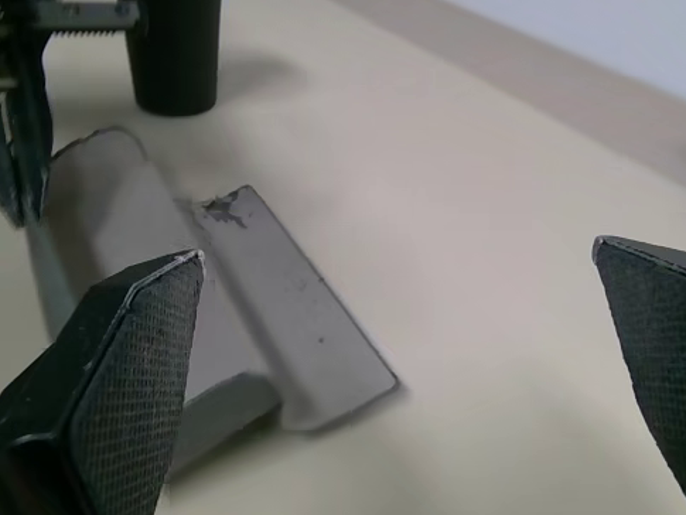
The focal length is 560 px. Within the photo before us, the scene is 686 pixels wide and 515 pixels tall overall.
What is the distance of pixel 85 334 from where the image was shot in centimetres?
6.7

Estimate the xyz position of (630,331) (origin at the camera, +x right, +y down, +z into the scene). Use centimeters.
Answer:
(4.6, 1.2, 8.9)

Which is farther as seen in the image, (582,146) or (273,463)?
(582,146)

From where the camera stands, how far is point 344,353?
0.807 feet

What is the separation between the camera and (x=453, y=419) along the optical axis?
226mm

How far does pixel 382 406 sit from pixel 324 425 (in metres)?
0.03

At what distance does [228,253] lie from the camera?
287mm

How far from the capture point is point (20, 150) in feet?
0.73

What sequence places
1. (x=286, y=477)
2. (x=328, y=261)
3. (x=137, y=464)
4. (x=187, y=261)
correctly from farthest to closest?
(x=328, y=261) > (x=286, y=477) > (x=187, y=261) > (x=137, y=464)

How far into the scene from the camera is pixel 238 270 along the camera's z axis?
27.7 centimetres

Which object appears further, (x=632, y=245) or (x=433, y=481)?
(x=433, y=481)

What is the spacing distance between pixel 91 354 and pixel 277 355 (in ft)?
0.58

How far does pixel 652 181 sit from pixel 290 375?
329 millimetres

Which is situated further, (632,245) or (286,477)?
(286,477)

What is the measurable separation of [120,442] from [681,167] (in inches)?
19.14

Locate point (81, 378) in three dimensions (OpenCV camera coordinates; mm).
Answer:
(-28, 13, 61)

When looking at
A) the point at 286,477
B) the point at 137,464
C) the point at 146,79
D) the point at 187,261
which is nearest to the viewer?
the point at 137,464

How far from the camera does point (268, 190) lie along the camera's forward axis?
340 mm

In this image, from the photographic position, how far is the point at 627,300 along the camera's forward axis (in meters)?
0.09

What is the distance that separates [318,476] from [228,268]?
115 mm

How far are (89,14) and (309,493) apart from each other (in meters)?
0.21

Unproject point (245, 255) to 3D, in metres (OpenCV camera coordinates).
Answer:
(-0.049, -0.001, 0.287)

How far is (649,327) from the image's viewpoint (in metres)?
0.08
